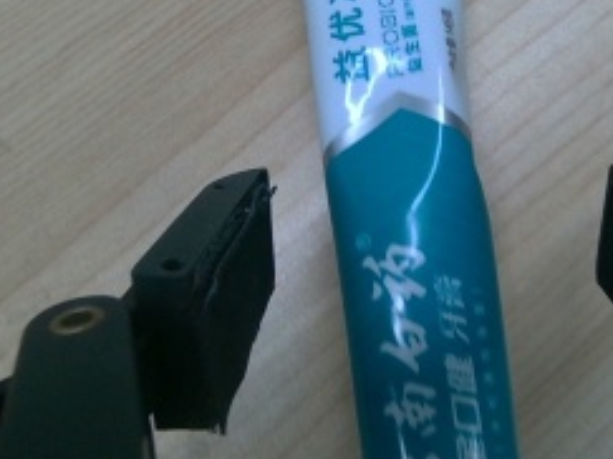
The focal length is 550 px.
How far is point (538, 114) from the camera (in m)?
0.137
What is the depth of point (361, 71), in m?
0.124
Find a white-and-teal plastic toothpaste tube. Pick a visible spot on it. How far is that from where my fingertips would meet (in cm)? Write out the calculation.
Where the fingertips would meet: pixel (427, 210), depth ≈ 11.4 cm
White-and-teal plastic toothpaste tube: pixel (402, 185), depth ≈ 11.5 cm
Ahead = object depth - fingertip depth = 11.5 - 11.4 = 0.1 cm
Right of the fingertips ≈ -0.5 cm
Down from the fingertips ≈ -0.5 cm
Total distance = sqrt(ahead^2 + right^2 + down^2) = sqrt(0.1^2 + (-0.5)^2 + (-0.5)^2) = 0.7 cm
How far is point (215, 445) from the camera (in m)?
0.128
